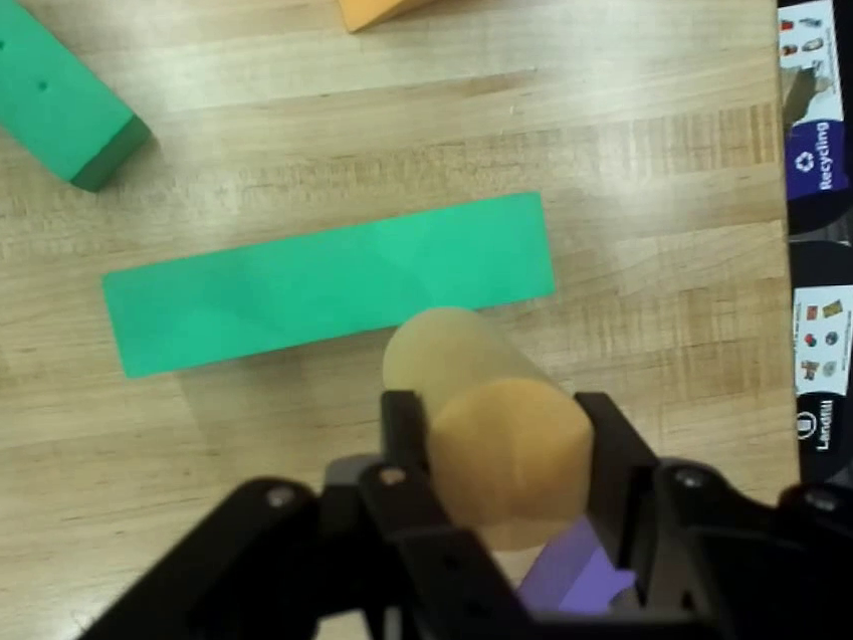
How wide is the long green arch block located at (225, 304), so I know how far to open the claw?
roughly 3.5 cm

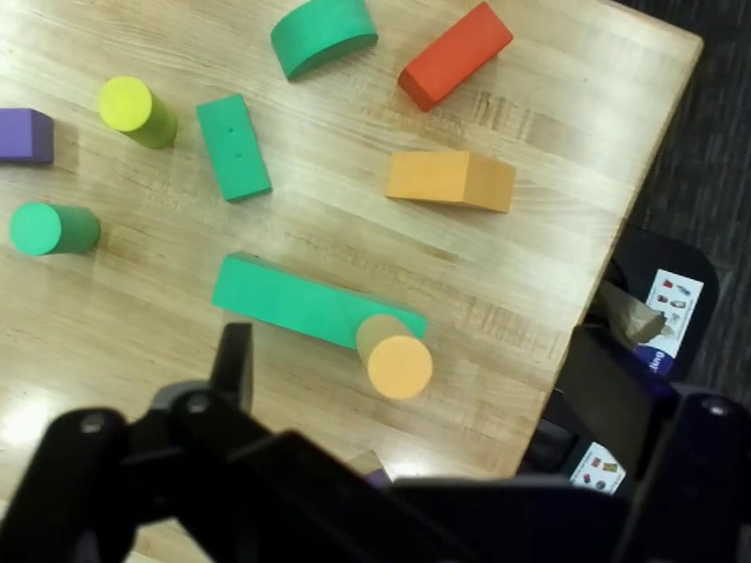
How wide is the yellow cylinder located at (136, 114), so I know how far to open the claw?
roughly 3.4 cm

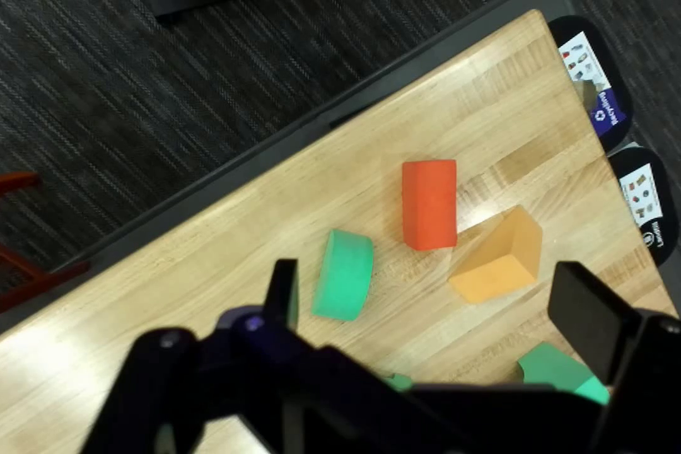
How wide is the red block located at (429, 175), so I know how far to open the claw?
roughly 4.5 cm

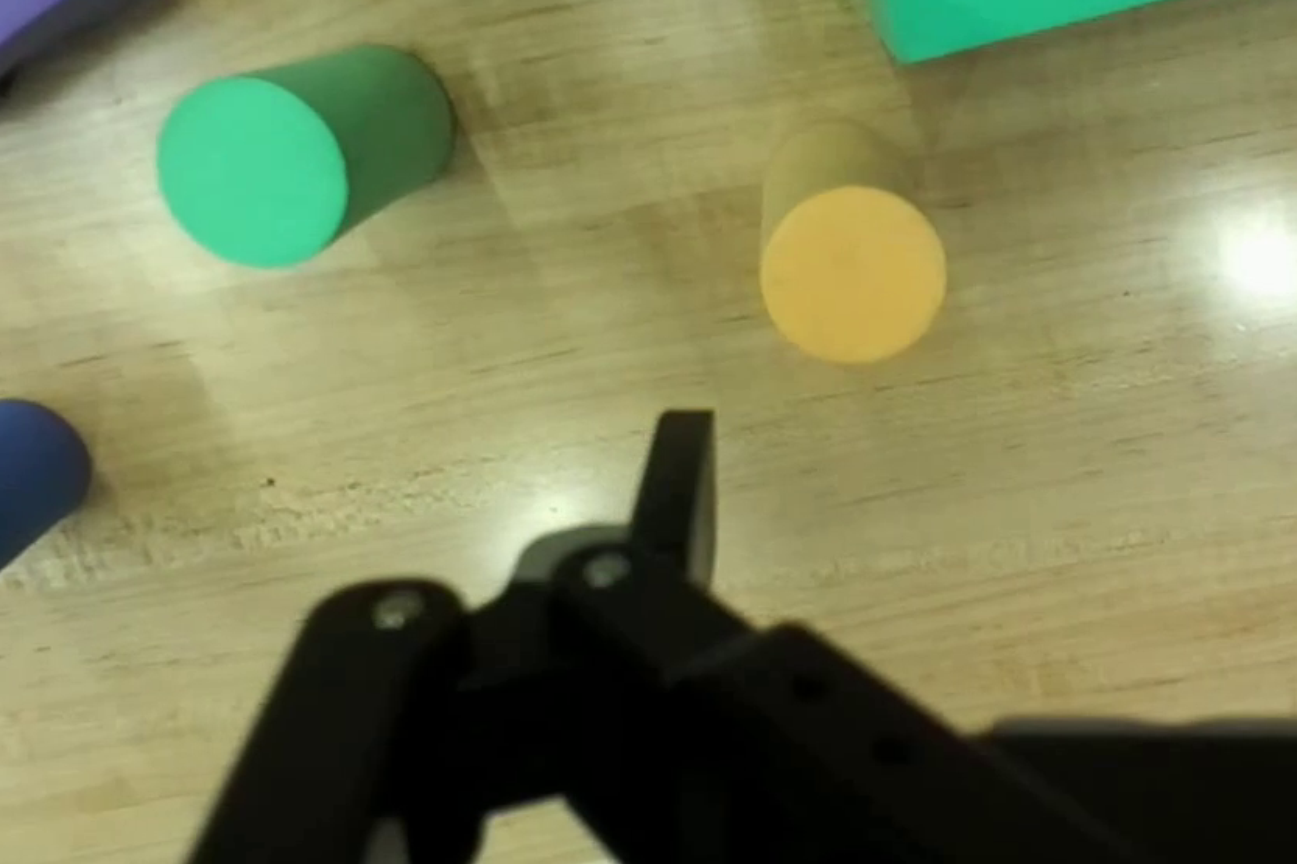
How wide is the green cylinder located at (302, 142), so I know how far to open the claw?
roughly 3.7 cm

